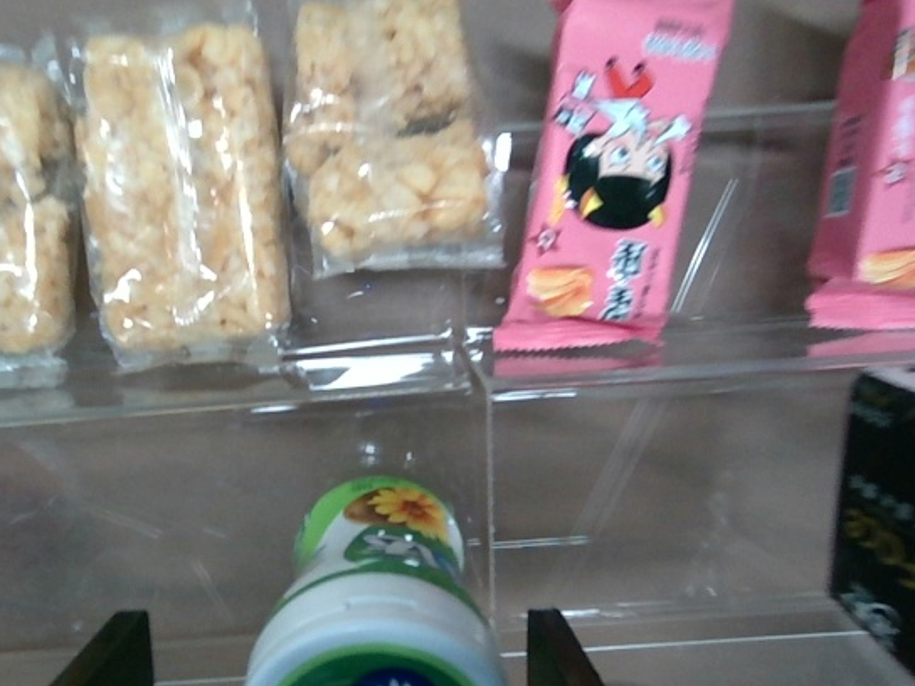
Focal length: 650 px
Q: From the camera's view, would pushing the pink snack packet at column 608, row 160 on its right side make it slide toward the green gum? Format: JSON
A: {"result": "yes"}
Q: If this scene were split into depth-ordered layers for compositing, would the layer for the green gum sit above the layer for the pink snack packet at column 608, row 160? Format: JSON
A: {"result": "yes"}
Q: If the green gum were knocked directly away from the pink snack packet at column 608, row 160, would it slide toward the right or left edge of the picture? Format: JSON
A: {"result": "left"}
Q: A robot reported the pink snack packet at column 608, row 160 as the less distant object compared with the green gum. Was that report accurate? Format: JSON
A: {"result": "no"}
Q: Should a person facing the camera turn left to look at the black box at column 883, row 495? Format: JSON
A: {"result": "yes"}
